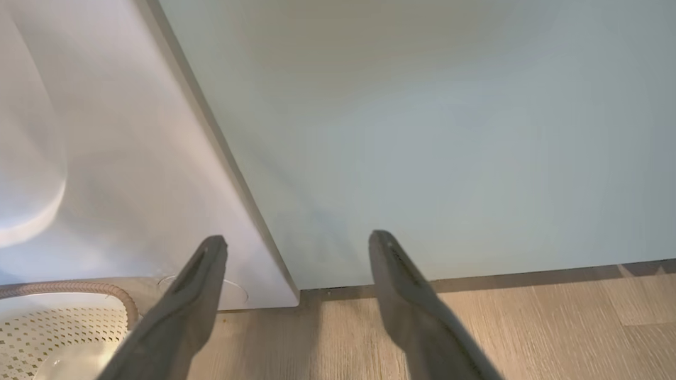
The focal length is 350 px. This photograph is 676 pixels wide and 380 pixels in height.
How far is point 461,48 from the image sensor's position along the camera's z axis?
194 mm

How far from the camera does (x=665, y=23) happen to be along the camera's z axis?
190mm

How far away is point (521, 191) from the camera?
0.947ft

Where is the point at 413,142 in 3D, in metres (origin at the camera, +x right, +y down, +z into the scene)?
(0.051, -0.032, 0.244)

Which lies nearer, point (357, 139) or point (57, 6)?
point (57, 6)

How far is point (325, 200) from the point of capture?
0.935ft

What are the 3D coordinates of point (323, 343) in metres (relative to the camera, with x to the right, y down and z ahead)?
(-0.018, 0.202, 0.446)

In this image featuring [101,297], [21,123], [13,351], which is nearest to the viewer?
[21,123]

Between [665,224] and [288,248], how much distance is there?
13.86 inches

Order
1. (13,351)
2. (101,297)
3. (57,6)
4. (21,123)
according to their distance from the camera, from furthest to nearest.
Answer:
(13,351)
(101,297)
(21,123)
(57,6)

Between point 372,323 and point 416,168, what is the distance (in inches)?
10.80

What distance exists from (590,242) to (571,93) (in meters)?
0.203

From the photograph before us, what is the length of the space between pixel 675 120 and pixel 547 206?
101mm

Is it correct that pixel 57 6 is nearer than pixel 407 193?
Yes

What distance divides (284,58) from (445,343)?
0.166 metres

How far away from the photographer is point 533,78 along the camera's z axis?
0.211 meters

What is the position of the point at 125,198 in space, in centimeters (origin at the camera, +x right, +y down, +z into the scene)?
(-17.8, 0.8, 27.1)

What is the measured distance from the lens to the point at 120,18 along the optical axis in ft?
0.544

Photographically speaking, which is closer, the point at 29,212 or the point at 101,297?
the point at 29,212

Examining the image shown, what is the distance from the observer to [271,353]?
445 mm

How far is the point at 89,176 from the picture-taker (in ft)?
0.814

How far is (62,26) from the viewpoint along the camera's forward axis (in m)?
0.165

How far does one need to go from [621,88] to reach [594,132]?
0.113 ft
